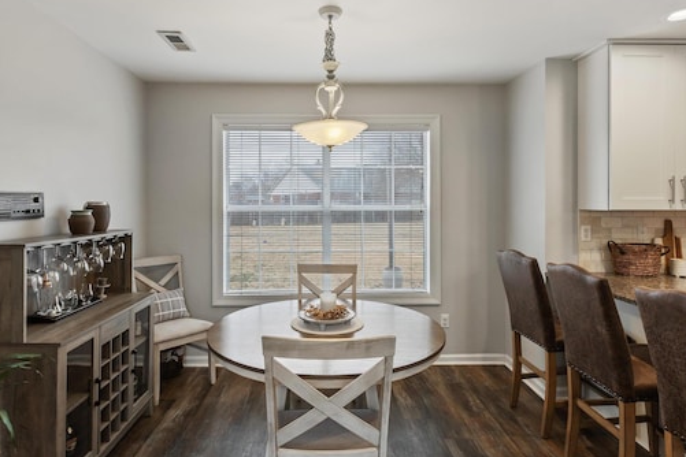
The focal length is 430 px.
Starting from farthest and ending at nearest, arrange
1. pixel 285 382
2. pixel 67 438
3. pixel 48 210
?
1. pixel 48 210
2. pixel 67 438
3. pixel 285 382

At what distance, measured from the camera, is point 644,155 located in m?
2.89

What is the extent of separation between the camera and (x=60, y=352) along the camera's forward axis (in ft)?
6.12

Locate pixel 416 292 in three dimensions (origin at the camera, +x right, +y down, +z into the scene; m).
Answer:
(0.65, 0.56, 3.91)

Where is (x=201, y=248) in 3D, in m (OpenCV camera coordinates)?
(-1.24, 0.17, 3.78)

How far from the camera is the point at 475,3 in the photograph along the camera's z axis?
2243 mm

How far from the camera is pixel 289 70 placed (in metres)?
3.34

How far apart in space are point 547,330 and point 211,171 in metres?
2.84

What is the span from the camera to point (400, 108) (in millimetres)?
3799

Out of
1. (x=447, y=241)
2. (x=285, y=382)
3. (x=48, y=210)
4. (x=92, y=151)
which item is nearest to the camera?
(x=285, y=382)

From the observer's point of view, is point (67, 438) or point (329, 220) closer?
point (67, 438)

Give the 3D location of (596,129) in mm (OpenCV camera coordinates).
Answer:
(1735, -686, 2993)

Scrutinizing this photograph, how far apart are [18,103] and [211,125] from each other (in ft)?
5.48

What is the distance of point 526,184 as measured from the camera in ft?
11.4

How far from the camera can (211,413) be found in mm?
2958

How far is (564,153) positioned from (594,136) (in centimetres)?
24

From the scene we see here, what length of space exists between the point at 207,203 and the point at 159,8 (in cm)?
180

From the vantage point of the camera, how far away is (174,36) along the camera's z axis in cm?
263

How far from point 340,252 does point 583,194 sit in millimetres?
1963

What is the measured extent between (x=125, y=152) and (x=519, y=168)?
3.19 m

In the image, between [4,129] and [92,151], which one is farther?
[92,151]

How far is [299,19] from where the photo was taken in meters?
2.40
